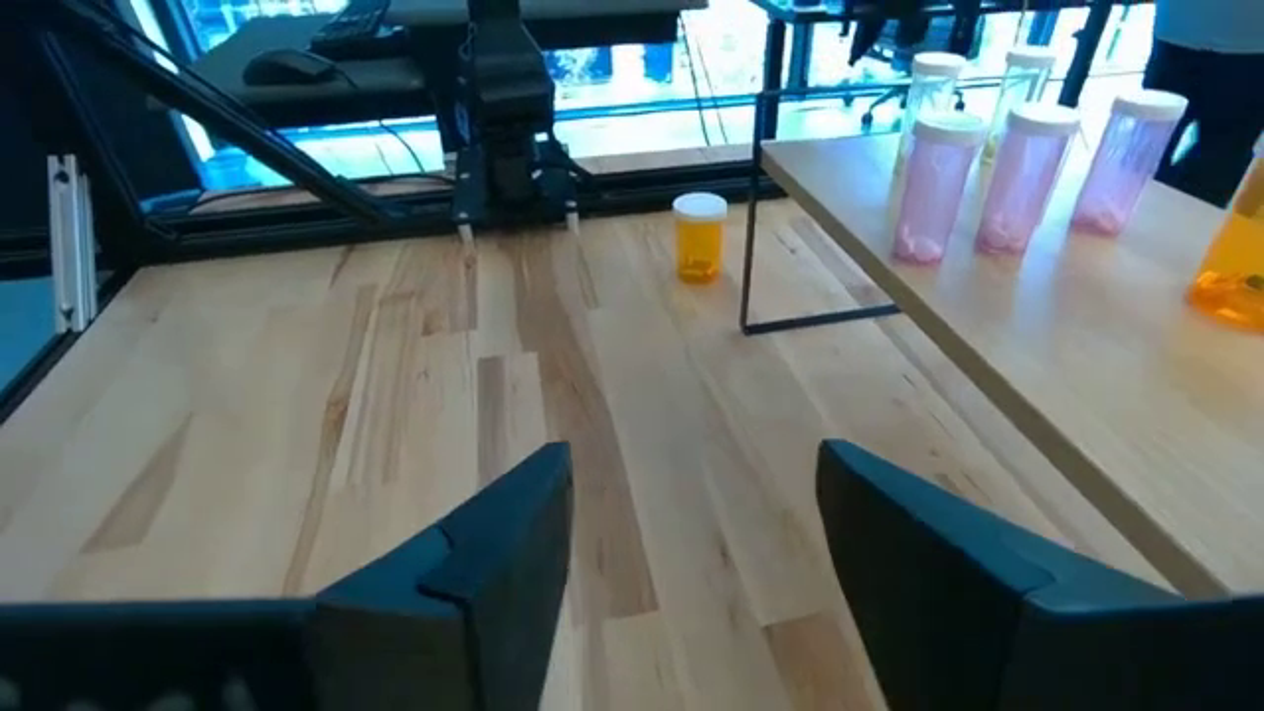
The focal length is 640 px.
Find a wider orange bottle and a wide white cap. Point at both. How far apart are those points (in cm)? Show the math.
Wider orange bottle: at (1227, 289), depth ≈ 24.6 cm
Wide white cap: at (700, 206), depth ≈ 52.9 cm
Gap in the image plane ≈ 20.5 cm
Depth gap = 52.9 - 24.6 = 28.3 cm
Distance = sqrt(gap in the image plane^2 + depth gap^2) = sqrt(20.5^2 + 28.3^2) = 34.9 cm
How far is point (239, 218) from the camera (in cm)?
62.4
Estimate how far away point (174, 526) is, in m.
0.35
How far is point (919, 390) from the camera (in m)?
0.44
